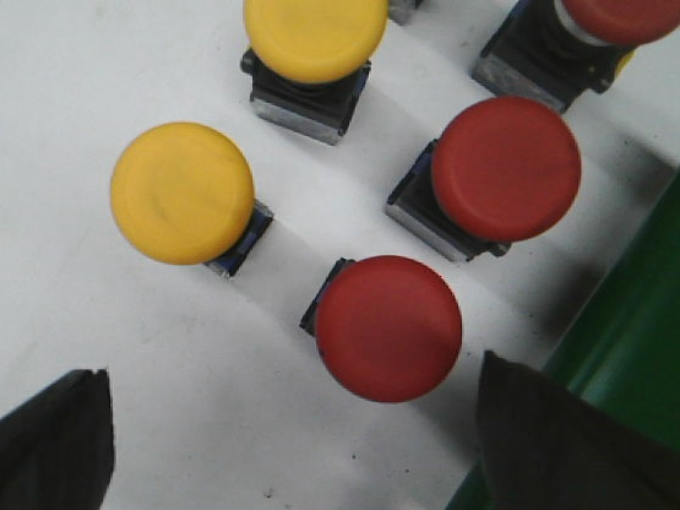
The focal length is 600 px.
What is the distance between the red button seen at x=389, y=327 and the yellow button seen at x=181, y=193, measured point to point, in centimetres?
6.4cm
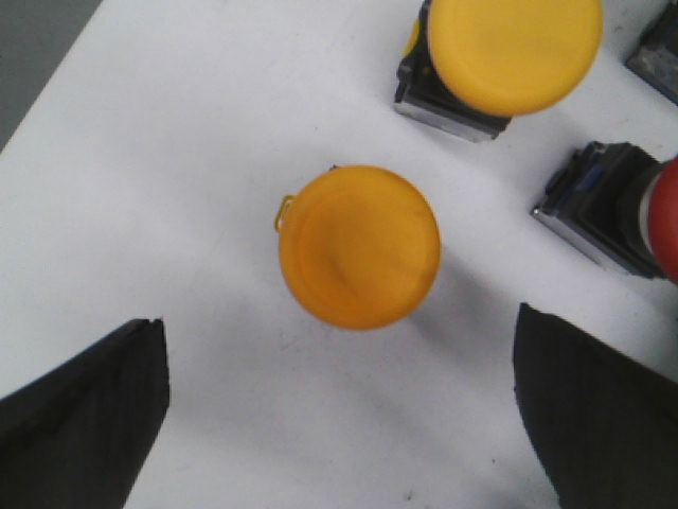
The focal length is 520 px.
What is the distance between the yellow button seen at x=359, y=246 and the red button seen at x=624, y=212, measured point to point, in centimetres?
7.6cm
